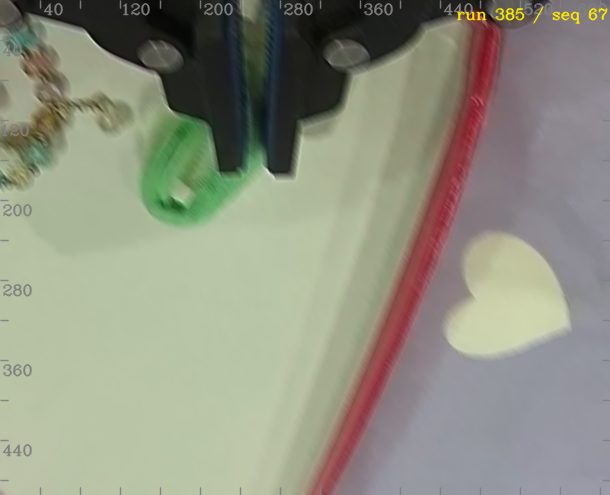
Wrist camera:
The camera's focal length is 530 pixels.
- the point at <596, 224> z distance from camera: 12.7 cm
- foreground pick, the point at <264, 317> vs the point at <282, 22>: The point at <282, 22>
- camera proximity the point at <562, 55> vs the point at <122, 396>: The point at <562, 55>
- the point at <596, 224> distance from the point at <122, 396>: 17.7 cm
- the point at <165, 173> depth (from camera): 13.8 cm
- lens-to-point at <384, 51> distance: 8.1 cm
